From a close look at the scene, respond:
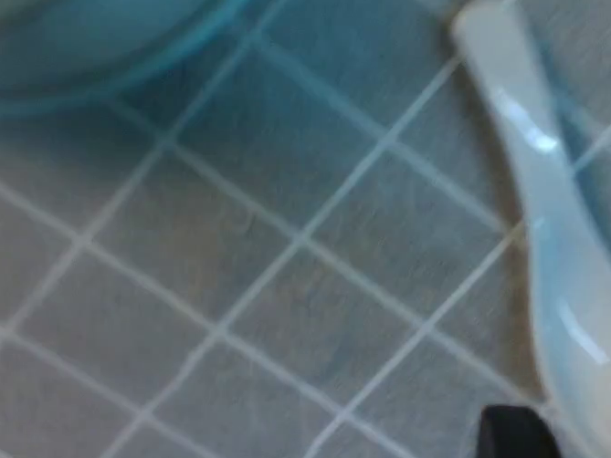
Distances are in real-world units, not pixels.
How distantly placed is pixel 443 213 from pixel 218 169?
64 mm

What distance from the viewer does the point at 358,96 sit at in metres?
0.224

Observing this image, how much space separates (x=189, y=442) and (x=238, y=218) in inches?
2.90

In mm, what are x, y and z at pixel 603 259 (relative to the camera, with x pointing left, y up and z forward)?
(-85, -9, 235)

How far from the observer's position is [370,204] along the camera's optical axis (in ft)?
0.762

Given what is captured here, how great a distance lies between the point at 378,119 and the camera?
22.6 cm

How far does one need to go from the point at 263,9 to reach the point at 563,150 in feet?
0.291

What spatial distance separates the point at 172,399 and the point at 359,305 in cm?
6.3

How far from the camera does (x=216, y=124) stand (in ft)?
0.738

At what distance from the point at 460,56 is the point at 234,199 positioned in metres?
0.073

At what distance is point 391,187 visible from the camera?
0.231m

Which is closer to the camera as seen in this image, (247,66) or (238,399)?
(247,66)

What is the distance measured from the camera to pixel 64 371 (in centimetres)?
24.5

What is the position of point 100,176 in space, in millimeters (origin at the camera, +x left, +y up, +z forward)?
(56, 14, 228)

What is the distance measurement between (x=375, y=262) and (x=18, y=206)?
10.0cm

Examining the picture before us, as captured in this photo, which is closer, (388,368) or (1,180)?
(1,180)

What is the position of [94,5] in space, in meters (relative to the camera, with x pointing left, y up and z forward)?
(0.050, 0.053, 0.202)

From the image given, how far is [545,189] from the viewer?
228 mm

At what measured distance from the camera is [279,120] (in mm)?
225

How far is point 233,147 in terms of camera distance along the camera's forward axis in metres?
0.227

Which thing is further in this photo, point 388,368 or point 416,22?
point 388,368
